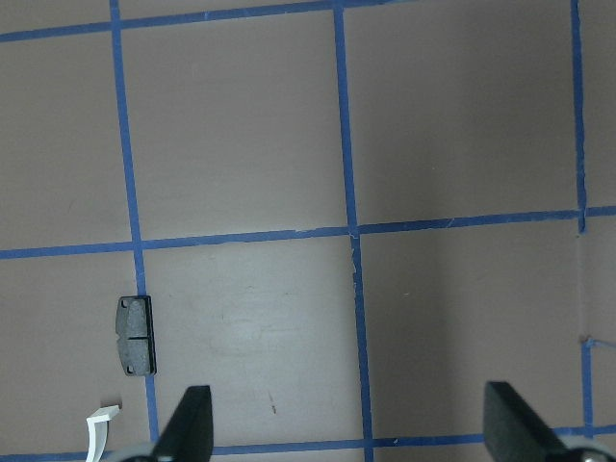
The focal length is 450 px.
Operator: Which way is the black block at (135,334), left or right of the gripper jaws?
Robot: left
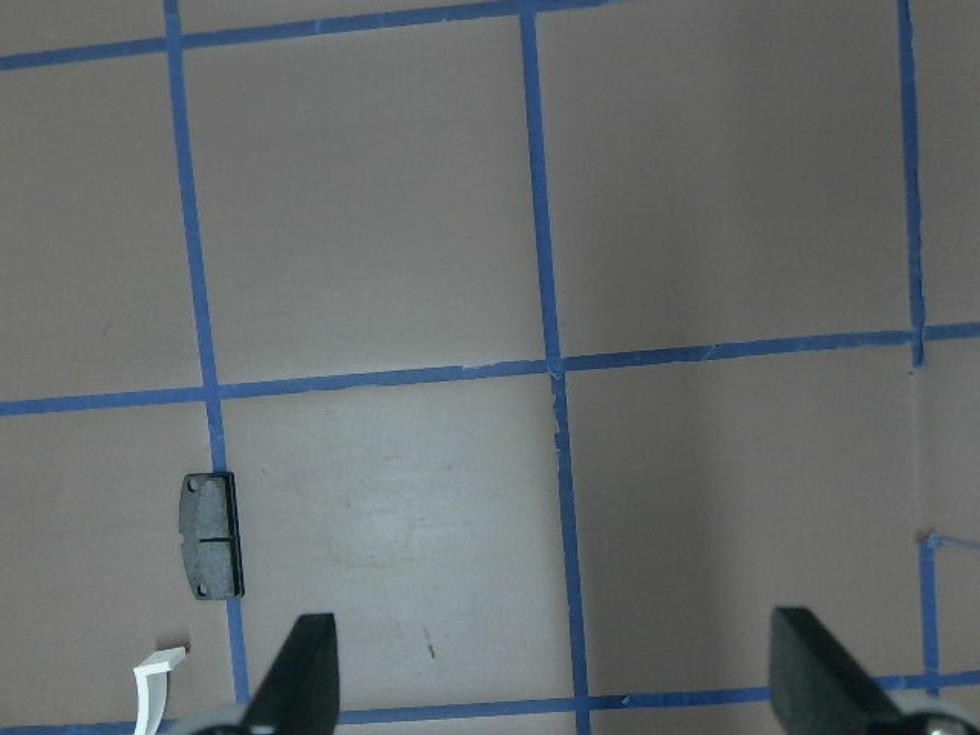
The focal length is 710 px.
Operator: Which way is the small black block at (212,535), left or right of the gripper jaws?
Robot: left
